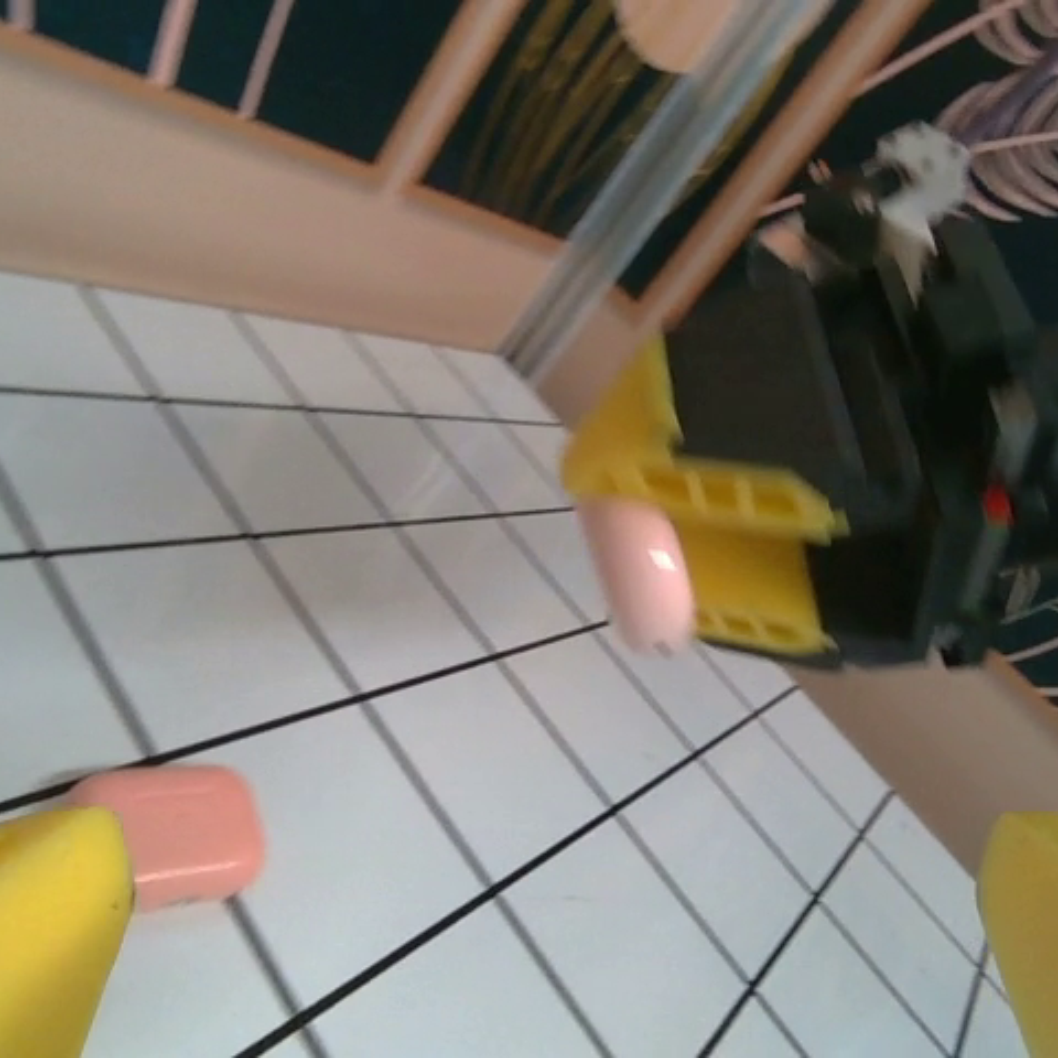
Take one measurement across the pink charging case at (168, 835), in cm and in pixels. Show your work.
Physical size ≈ 4.2 cm
Edge pixels: (159, 769), (178, 902)
Size in the image = √((178 - 159)² + (902 - 769)²) = 134 px
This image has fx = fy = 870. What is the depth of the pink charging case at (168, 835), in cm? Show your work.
Depth = focal length × physical size / size in the image = 870 × 4.2 / 134 = 27.3 cm
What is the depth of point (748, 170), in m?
0.75
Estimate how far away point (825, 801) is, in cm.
57.1
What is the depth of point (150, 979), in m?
0.25
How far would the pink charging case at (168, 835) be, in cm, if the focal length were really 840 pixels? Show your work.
Depth = focal length × physical size / size in the image = 840 × 4.2 / 134 = 26.3 cm
